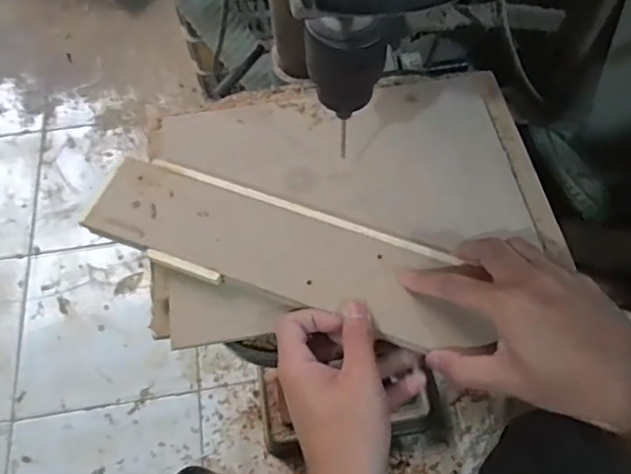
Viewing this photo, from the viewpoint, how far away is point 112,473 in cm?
83.9

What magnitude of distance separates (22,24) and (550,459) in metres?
1.47

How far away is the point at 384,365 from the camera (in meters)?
0.38

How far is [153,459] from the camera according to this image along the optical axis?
0.84 m

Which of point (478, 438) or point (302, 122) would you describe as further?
point (478, 438)

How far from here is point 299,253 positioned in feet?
1.31

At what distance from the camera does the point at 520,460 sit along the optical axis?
51.0cm

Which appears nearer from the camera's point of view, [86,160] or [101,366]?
[101,366]

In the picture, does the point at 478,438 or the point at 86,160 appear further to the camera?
the point at 86,160

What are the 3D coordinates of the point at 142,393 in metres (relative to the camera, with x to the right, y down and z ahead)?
(-0.283, 0.255, 0.899)

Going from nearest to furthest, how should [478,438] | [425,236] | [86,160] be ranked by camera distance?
1. [425,236]
2. [478,438]
3. [86,160]

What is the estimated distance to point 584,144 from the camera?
3.296 ft

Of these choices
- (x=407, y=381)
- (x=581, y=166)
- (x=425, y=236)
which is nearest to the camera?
(x=407, y=381)

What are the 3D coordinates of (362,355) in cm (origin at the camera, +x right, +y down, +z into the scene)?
(2.9, 7.3, 33.9)

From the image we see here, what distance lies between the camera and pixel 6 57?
51.39 inches

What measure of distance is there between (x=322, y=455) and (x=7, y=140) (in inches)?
44.35

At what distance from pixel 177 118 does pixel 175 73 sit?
847 millimetres

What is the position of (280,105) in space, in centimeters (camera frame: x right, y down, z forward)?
(-3.1, -11.7, 49.1)

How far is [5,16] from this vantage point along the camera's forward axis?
1373 mm

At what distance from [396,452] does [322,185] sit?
55.5 centimetres

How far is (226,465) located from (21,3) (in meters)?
1.24

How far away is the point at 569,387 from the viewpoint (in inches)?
11.64

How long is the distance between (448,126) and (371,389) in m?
0.24
